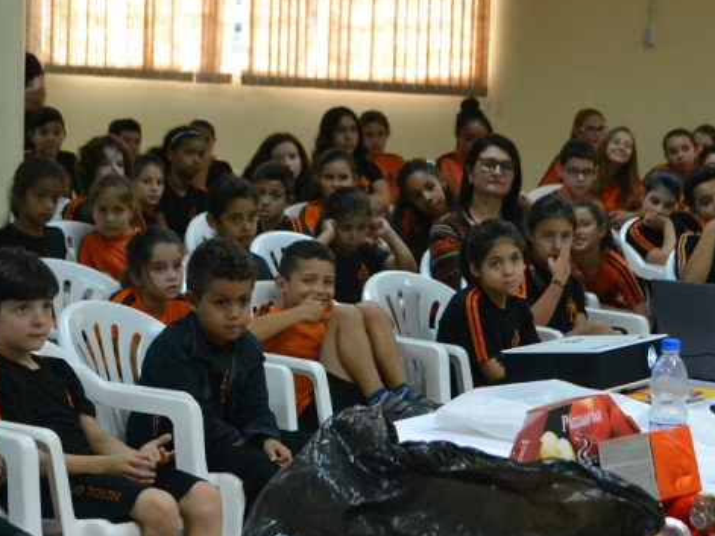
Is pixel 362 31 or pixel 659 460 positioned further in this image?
pixel 362 31

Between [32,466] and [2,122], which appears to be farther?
[2,122]

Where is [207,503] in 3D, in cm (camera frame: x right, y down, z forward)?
(-34, 54, 379)

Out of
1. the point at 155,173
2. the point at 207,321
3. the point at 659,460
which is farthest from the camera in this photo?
the point at 155,173

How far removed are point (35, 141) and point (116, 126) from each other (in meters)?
1.24

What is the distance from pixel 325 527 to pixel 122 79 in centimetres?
1064

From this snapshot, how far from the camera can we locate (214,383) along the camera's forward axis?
13.6ft

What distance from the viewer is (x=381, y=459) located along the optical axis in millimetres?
1721

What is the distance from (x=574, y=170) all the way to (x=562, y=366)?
3.72 metres

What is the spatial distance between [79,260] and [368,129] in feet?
10.5

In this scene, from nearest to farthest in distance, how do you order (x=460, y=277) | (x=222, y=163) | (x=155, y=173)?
(x=460, y=277) → (x=155, y=173) → (x=222, y=163)

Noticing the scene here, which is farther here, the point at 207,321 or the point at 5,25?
the point at 5,25

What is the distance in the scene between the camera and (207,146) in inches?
301

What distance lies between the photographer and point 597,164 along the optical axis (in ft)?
29.2

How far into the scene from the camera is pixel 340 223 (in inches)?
234

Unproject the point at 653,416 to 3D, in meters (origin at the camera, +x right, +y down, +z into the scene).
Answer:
(0.56, 0.28, 3.09)

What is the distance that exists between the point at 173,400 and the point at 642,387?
1102 millimetres

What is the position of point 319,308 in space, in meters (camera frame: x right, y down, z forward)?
(-0.11, 0.12, 4.79)

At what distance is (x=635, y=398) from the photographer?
11.6 feet

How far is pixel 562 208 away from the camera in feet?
18.5

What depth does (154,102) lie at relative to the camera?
39.2 ft

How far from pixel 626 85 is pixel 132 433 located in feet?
22.9

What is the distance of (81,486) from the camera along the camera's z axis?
365 centimetres
